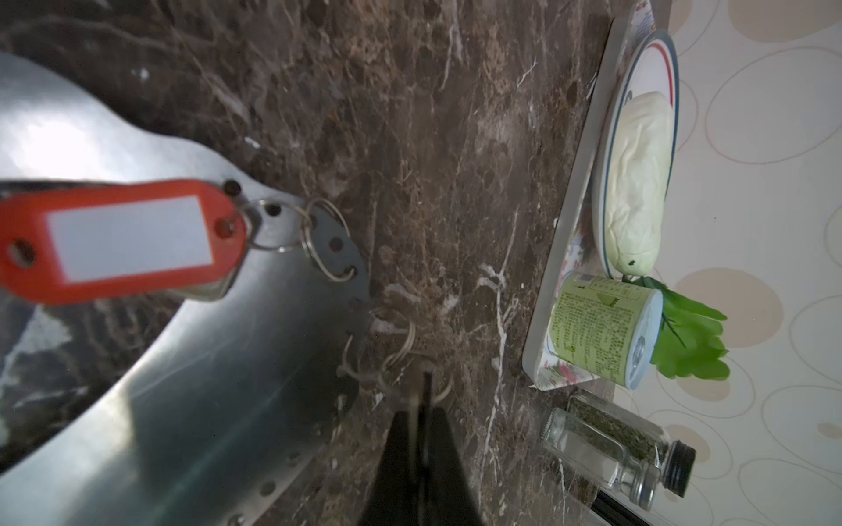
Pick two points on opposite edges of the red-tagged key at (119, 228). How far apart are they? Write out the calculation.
Actual size ≈ 2.5 cm
Opposite edges: (116, 185), (126, 294)
Size in pixels = √((126 - 116)² + (294 - 185)²) = 109 px
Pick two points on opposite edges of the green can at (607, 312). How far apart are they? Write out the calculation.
Actual size ≈ 6.9 cm
Opposite edges: (591, 372), (617, 281)
Size in pixels = √((617 - 591)² + (372 - 281)²) = 95 px
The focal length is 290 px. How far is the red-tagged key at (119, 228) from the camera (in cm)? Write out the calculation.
Depth = focal length × actual size / size in pixels = 290 × 2.5 / 109 = 6.7 cm
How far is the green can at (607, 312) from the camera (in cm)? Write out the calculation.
Depth = focal length × actual size / size in pixels = 290 × 6.9 / 95 = 21.1 cm
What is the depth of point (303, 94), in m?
0.096
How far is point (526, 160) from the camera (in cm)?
18.8
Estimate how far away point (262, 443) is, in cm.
10.7
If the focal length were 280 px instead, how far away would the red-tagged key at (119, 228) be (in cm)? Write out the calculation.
Depth = focal length × actual size / size in pixels = 280 × 2.5 / 109 = 6.4 cm
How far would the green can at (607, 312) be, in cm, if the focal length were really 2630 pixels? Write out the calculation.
Depth = focal length × actual size / size in pixels = 2630 × 6.9 / 95 = 191.0 cm
